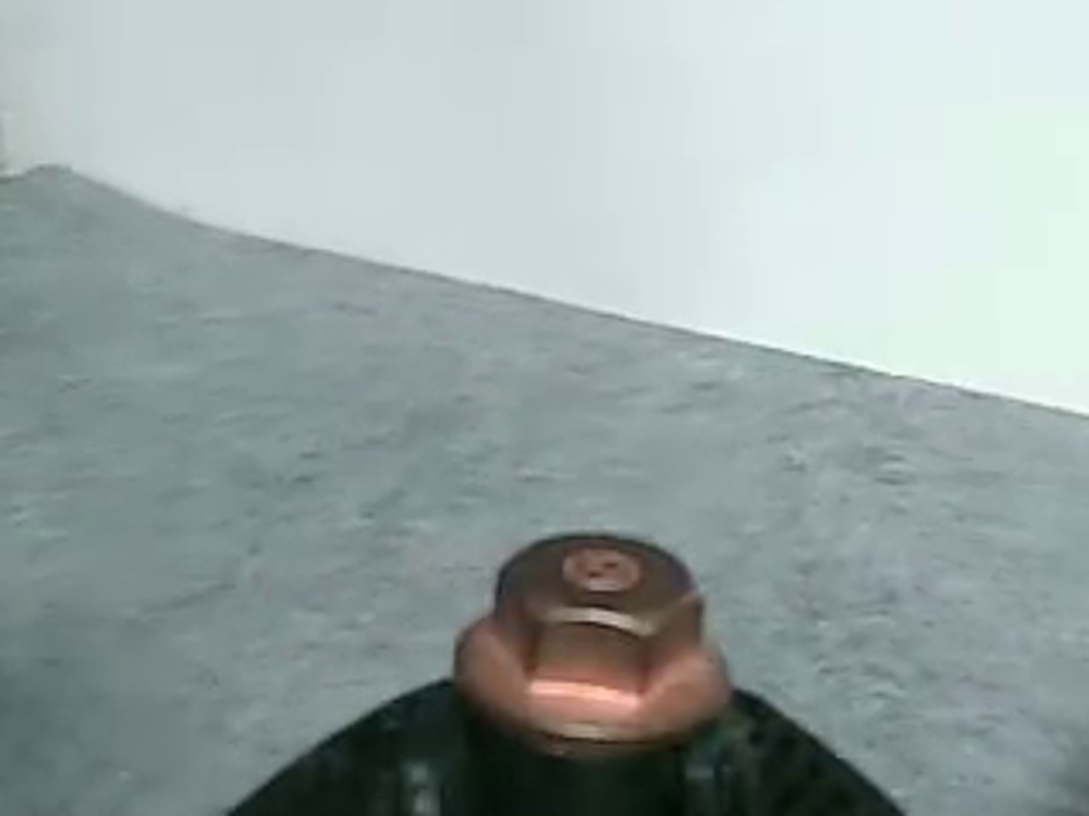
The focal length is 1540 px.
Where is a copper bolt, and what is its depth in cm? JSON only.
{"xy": [592, 653], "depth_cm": 11.5}
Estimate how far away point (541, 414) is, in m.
0.52
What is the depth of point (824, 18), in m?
0.50
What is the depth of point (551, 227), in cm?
60.0
